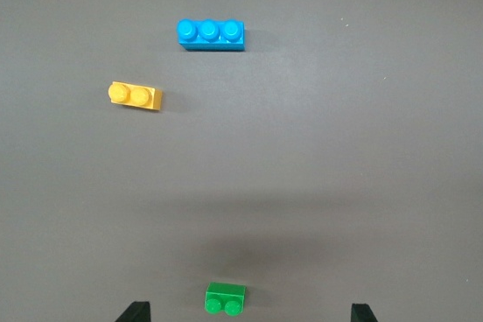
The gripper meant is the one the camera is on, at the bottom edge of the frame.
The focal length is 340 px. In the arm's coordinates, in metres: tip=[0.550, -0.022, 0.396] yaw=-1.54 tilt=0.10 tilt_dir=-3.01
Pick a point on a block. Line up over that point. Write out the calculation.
Block: pixel (210, 34)
Spot straight below the gripper: (265, 174)
Error right in the picture ≈ -0.072 m
Error up in the picture ≈ 0.208 m
Picture right, in the arm's axes = (cos(yaw), sin(yaw)) = (cos(-1.54), sin(-1.54)) = (0.031, -1.000)
Picture up, in the arm's axes = (-sin(yaw), cos(yaw)) = (1.000, 0.031)
Move = error right × picture right + error up × picture up = -0.072 × (0.031, -1.000) + 0.208 × (1.000, 0.031) = (0.206, 0.078) m
Goal = tip + move = (0.550, -0.022) + (0.206, 0.078) = (0.756, 0.056) m
Length of the move = √(0.206² + 0.078²) = 0.220 m
Already lined up (within 0.02 m)? 0.220 ≥ 0.02, so no
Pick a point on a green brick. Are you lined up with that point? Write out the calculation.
Green brick: pixel (225, 297)
Spot straight below the gripper: (265, 174)
Error right in the picture ≈ -0.070 m
Error up in the picture ≈ -0.197 m
Picture right, in the arm's axes = (cos(yaw), sin(yaw)) = (cos(-1.54), sin(-1.54)) = (0.031, -1.000)
Picture up, in the arm's axes = (-sin(yaw), cos(yaw)) = (1.000, 0.031)
Move = error right × picture right + error up × picture up = -0.070 × (0.031, -1.000) + (-0.197) × (1.000, 0.031) = (-0.199, 0.064) m
Goal = tip + move = (0.550, -0.022) + (-0.199, 0.064) = (0.351, 0.042) m
Length of the move = √((-0.199)² + 0.064²) = 0.209 m
Lined up (within 0.02 m)? 0.209 ≥ 0.02, so no
